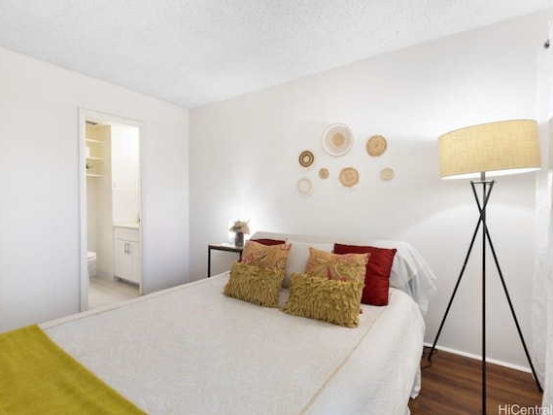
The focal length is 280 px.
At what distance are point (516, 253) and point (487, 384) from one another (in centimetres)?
93

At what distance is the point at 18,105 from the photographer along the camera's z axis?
2.48m

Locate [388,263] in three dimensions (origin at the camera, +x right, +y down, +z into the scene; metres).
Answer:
(0.77, 0.39, 1.97)

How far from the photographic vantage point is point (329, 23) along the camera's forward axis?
6.92 feet

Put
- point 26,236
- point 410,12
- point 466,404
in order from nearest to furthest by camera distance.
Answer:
point 466,404 → point 410,12 → point 26,236

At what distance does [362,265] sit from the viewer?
5.97 ft

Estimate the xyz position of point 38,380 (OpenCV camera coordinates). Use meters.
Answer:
(-0.90, 0.65, 1.02)

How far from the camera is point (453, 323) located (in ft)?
7.56

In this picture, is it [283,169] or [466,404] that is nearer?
[466,404]

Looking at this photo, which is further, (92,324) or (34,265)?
(34,265)

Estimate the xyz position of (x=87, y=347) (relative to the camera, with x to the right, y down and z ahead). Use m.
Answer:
(-0.88, 0.65, 1.28)

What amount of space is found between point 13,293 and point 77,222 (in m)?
0.81

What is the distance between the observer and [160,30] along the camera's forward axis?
7.07ft

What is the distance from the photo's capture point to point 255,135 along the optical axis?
3.39 m

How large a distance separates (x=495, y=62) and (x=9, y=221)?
13.8ft

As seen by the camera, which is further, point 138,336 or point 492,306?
point 492,306

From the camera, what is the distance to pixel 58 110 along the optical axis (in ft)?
8.96

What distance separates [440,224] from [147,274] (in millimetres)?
3304

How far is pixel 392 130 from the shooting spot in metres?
2.53

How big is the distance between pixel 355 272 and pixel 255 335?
0.74 m

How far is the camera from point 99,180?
4.54m

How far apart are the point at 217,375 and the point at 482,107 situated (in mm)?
2529

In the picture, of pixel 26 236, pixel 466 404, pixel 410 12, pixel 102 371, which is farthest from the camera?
pixel 26 236
